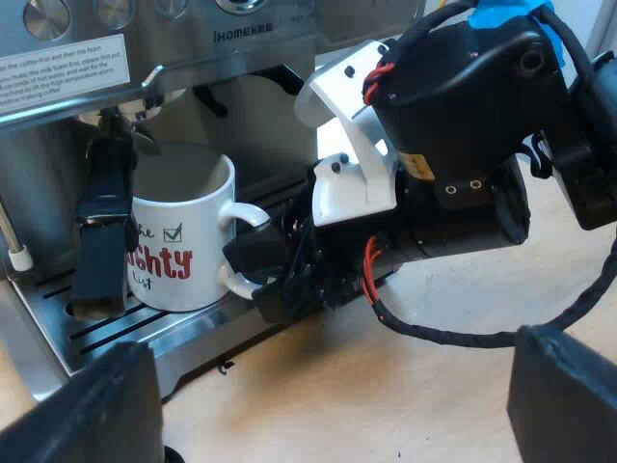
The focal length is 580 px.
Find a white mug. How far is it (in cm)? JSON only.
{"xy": [185, 206], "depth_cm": 36.4}
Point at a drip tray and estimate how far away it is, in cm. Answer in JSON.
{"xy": [187, 340], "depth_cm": 40.5}
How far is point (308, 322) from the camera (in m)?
0.499
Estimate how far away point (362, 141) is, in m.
0.288
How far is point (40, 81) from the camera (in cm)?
26.5
